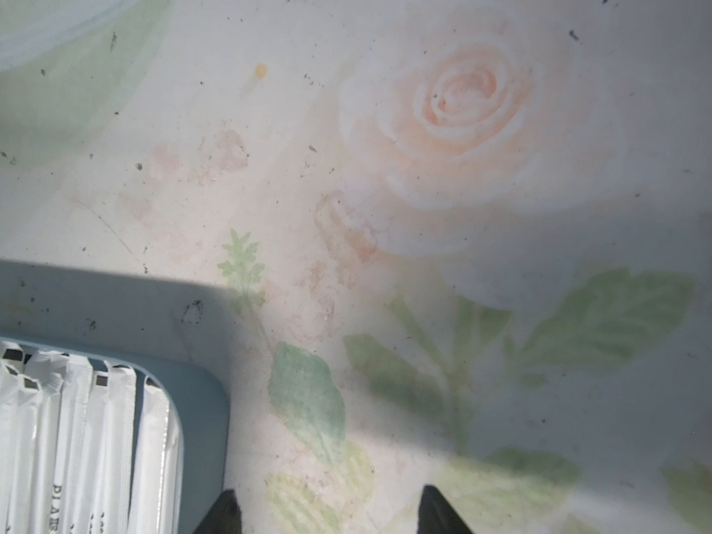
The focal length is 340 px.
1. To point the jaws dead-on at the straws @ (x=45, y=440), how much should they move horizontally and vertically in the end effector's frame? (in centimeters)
left by 14.0 centimeters; down by 4.3 centimeters
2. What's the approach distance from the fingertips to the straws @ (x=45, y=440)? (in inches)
2.4 inches
